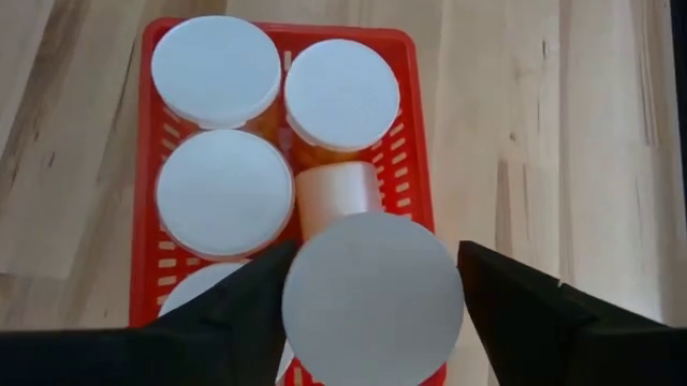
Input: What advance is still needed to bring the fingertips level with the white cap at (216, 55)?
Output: 4.2 cm
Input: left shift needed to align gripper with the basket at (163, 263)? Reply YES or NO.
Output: YES
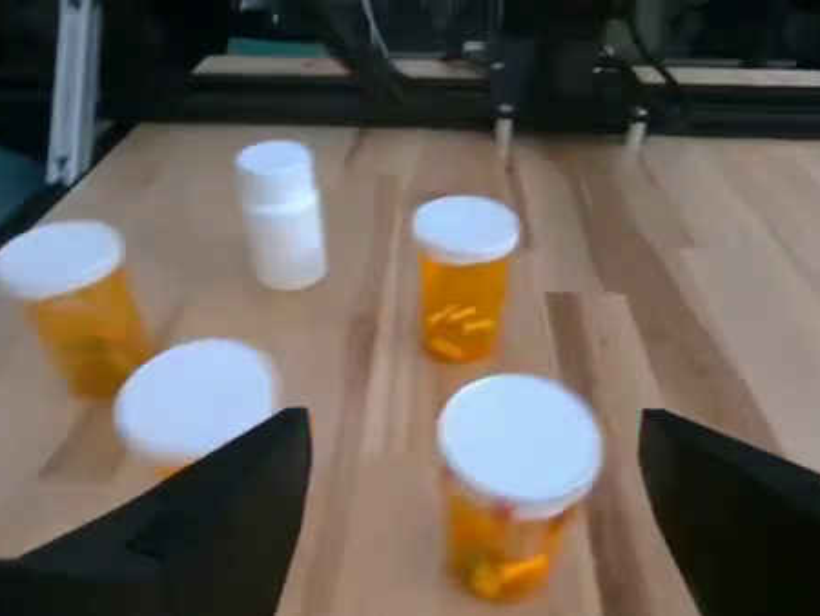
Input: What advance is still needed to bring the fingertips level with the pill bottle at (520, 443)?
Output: 4.7 cm
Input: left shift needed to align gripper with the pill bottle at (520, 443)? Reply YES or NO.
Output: NO
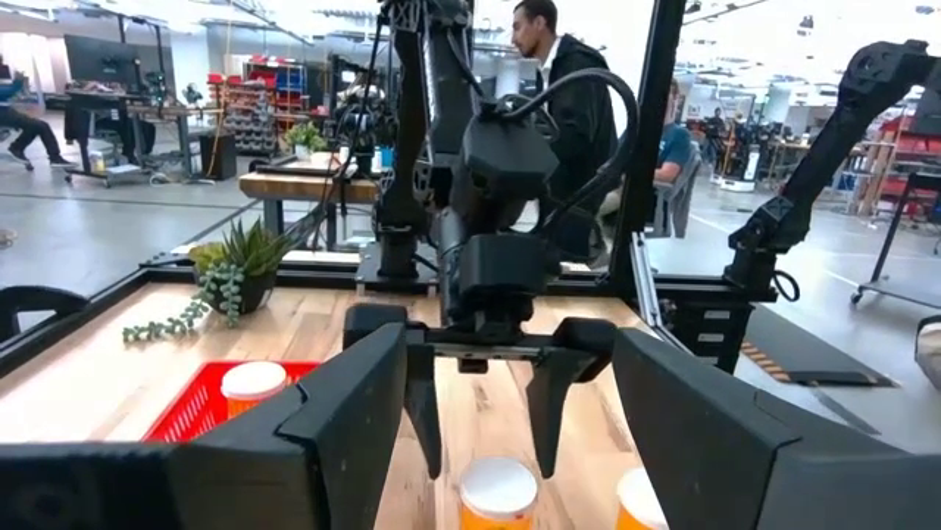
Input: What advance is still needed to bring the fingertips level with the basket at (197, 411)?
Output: 20.5 cm
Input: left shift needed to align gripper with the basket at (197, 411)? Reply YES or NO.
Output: YES
